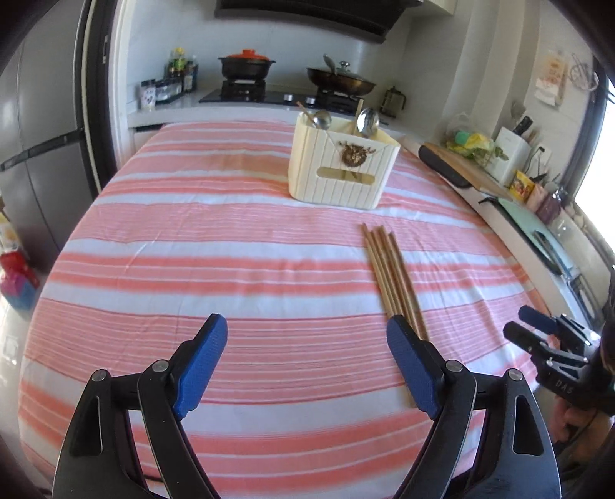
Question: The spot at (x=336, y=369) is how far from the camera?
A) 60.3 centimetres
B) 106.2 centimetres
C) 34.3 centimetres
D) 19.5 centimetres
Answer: D)

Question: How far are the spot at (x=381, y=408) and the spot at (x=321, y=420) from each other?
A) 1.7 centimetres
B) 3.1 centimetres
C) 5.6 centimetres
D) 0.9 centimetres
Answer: C)

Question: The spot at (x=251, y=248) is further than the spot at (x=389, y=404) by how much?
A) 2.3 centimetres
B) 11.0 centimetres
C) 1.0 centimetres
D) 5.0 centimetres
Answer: B)

